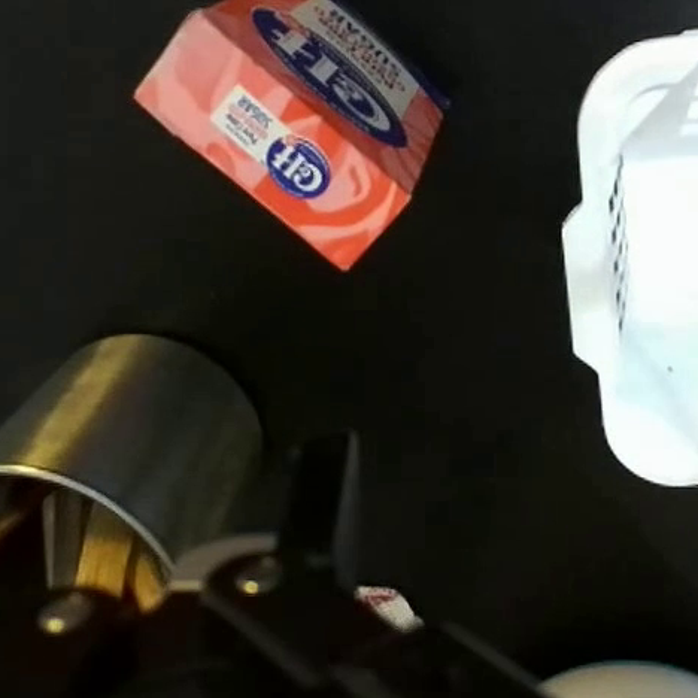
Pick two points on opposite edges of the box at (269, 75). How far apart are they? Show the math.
Physical span ≈ 9.6 cm
Edges: (192, 12), (412, 191)
Span in the image = √((412 - 192)² + (191 - 12)²) = 284 px
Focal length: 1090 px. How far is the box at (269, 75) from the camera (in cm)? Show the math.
Depth = focal length × physical span / span in the image = 1090 × 9.6 / 284 = 36.8 cm
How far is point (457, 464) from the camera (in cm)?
63.0
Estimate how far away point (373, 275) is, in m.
0.582
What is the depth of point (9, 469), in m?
0.471
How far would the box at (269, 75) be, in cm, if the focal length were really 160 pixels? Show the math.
Depth = focal length × physical span / span in the image = 160 × 9.6 / 284 = 5.4 cm
